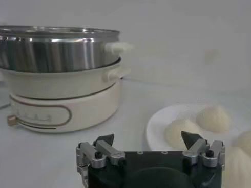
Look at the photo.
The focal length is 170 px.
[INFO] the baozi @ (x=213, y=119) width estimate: 8.6 cm.
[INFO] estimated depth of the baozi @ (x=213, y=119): 43.7 cm.
